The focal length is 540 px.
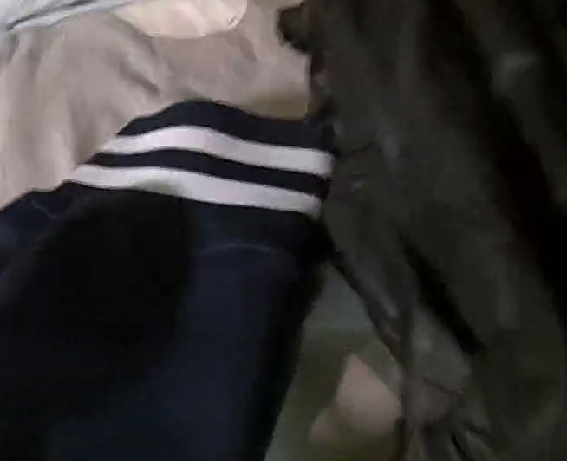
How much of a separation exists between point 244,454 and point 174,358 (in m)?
0.030

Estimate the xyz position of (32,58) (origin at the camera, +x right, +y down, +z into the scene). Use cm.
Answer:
(-16.0, -12.6, 31.8)

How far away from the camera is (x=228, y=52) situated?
273 mm

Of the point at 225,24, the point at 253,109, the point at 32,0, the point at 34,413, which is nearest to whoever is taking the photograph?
the point at 34,413

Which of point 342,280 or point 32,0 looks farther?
point 32,0

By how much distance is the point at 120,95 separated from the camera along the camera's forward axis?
258 millimetres

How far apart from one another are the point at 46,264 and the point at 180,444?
2.52 inches

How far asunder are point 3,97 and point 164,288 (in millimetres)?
223

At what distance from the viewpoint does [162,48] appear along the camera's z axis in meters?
0.289

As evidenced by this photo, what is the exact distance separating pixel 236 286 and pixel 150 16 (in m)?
0.253

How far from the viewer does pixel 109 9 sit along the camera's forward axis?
350 millimetres

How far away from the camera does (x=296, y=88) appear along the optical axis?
9.44 inches

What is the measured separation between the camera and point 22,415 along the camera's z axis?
0.109 metres

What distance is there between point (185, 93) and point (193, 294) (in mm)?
138

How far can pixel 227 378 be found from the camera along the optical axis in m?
0.126

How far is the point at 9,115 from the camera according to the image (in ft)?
0.884

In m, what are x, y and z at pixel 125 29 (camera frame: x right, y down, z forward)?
(-0.094, -0.135, 0.317)

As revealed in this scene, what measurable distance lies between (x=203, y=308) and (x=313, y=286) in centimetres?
3.3

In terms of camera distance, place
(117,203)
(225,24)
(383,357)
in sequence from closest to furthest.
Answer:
(383,357) < (117,203) < (225,24)

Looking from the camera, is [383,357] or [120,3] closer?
[383,357]

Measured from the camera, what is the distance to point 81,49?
30.9 cm

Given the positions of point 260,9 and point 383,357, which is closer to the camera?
point 383,357

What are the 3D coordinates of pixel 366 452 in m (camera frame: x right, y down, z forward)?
(0.021, 0.051, 0.115)
